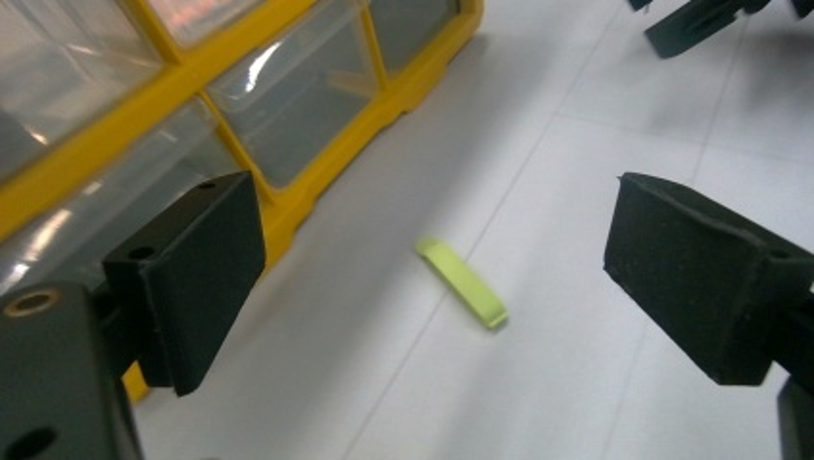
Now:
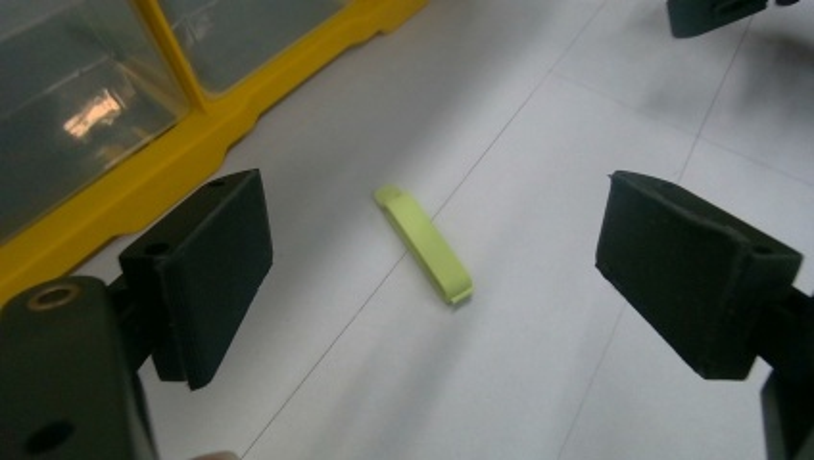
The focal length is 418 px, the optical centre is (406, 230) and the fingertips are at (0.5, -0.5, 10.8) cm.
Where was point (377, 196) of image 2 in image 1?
[416, 247]
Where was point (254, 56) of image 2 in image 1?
[304, 153]
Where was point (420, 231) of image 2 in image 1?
[455, 271]
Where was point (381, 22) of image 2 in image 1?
[403, 104]
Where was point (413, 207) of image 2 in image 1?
[448, 252]
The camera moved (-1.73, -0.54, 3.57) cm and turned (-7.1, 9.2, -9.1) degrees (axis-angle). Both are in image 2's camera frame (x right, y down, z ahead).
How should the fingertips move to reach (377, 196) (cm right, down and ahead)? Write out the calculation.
Match in image 1: (416, 247)
Lens distortion: small
Corrected for the turn = (416, 247) rotated by (7.1, -9.2, 9.1) degrees = (350, 191)
Parallax in x = 350 - 377 = -27 px
Pixels from centre = 350 - 406 = -56 px
Depth = (focal length * move right - pixels from centre * move ahead) / parallax = (418 * (-1.73) - (-56) * 3.57) / (-27) = (-723.14 - (-199.92)) / (-27) = -523.22 / (-27) = 19.4 cm
Right of the camera = (x - centre x) * depth / focal length = (377 - 406) * 19.4 / 418 = -1.3 cm
Down from the camera = (y - centre y) * depth / focal length = (196 - 230) * 19.4 / 418 = -1.6 cm
Offset = (right, down, depth) - fingertips = (-1.3, -1.6, 19.4) - (0.5, -0.5, 10.8) = (-1.8, -1.1, 8.6) cm
Between the fingers? no
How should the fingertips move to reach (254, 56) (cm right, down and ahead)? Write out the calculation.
Match in image 1: (304, 153)
Lens distortion: small, but there's too little parallax to triangulate reliably
Estimated depth ≈ 20.9 cm
Right of the camera = (x - centre x) * depth / focal length = (254 - 406) * 20.9 / 418 = -7.6 cm
Down from the camera = (y - centre y) * depth / focal length = (56 - 230) * 20.9 / 418 = -8.7 cm
Offset = (right, down, depth) - fingertips = (-7.6, -8.7, 20.9) - (0.5, -0.5, 10.8) = (-8.1, -8.2, 10.1) cm
Between the fingers? no
